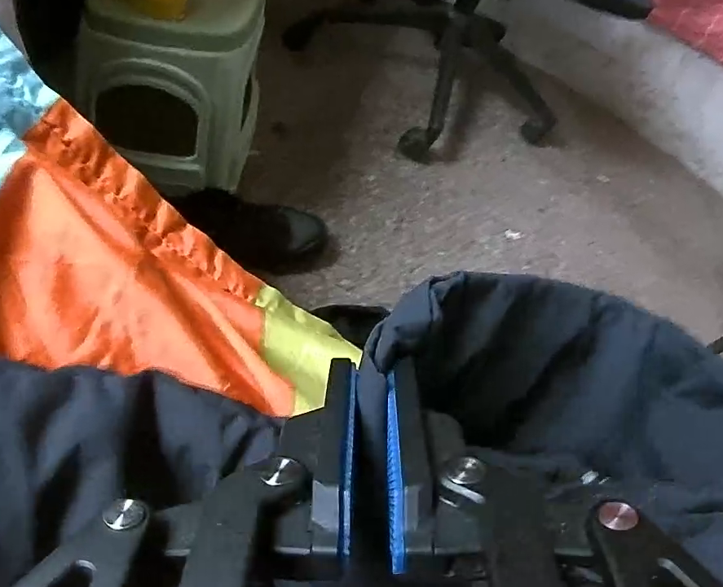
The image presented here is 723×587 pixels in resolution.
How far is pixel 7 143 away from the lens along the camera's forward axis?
0.19 metres

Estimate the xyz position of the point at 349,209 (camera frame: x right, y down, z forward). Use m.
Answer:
(-0.022, -0.150, 0.891)

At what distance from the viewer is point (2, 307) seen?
6.37 inches

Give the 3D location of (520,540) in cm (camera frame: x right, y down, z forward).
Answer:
(2.3, 3.6, 6.4)

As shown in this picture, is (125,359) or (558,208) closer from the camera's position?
(125,359)

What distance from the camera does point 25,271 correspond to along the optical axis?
174 mm

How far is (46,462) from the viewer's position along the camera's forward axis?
0.11m

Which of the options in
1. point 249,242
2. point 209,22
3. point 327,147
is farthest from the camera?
point 327,147

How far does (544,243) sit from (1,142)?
1039 millimetres

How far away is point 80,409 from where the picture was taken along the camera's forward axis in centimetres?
13.2

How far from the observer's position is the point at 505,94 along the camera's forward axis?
1245 mm

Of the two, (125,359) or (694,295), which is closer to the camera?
(125,359)

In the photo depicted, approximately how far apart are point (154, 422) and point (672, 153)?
1.82 m

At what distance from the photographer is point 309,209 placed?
2.811ft

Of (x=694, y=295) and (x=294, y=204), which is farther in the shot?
(x=694, y=295)

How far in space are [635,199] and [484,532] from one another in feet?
4.75

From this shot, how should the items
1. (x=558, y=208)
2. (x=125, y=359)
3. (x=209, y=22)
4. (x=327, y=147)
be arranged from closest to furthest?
(x=125, y=359) → (x=209, y=22) → (x=327, y=147) → (x=558, y=208)

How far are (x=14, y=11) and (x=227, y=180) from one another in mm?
468

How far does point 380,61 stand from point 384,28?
15.4 cm

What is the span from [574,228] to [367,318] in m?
0.66

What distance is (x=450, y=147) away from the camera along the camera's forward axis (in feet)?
3.49

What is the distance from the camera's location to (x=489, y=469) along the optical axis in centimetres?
8.1

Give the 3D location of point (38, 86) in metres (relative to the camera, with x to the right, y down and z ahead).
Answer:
(-0.201, -0.122, 0.242)
